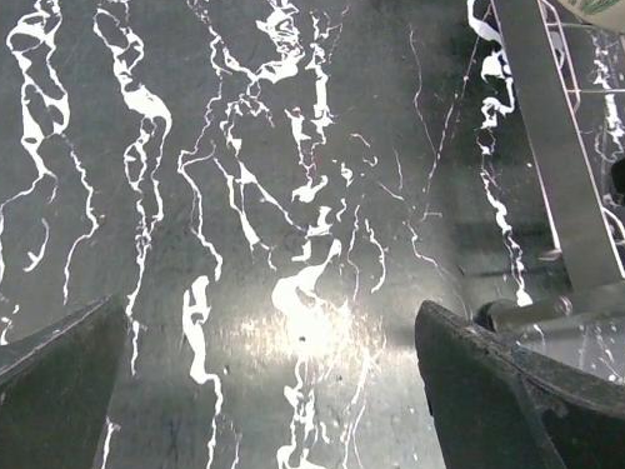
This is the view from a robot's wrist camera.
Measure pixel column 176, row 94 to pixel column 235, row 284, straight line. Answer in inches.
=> 4.5
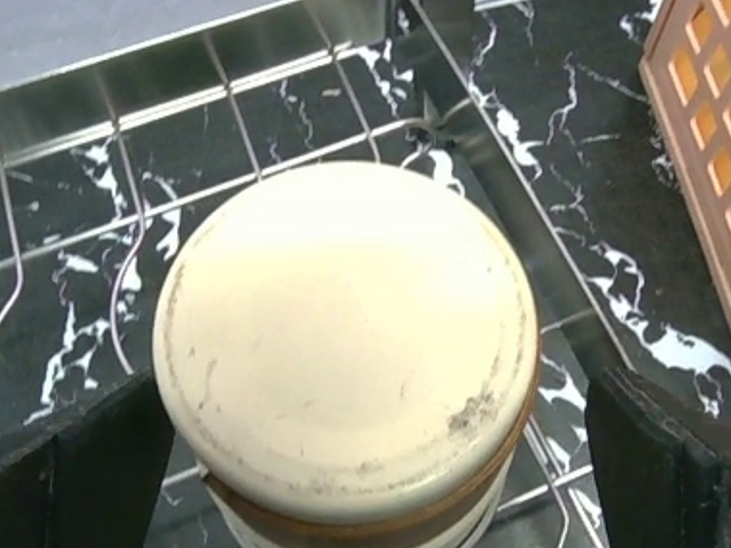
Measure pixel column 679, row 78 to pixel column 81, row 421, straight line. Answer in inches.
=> 10.2
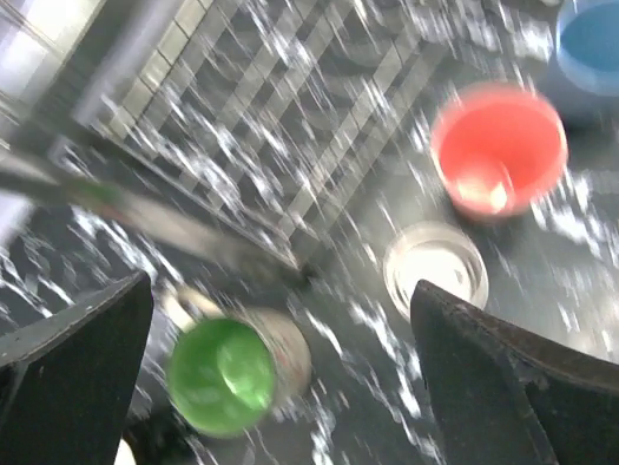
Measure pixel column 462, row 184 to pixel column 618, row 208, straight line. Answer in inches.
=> 5.4
